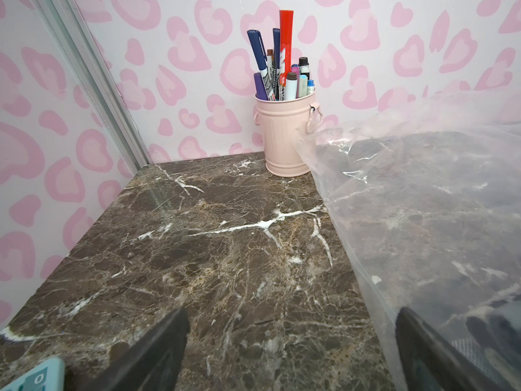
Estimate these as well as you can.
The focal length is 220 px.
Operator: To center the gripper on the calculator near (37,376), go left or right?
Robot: Left
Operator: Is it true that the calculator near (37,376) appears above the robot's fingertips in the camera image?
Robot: No
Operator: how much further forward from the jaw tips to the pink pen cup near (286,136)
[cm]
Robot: 27.8 cm
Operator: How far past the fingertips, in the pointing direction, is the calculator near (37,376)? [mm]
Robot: 24 mm
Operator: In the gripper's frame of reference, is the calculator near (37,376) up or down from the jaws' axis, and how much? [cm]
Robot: Down: 9.5 cm
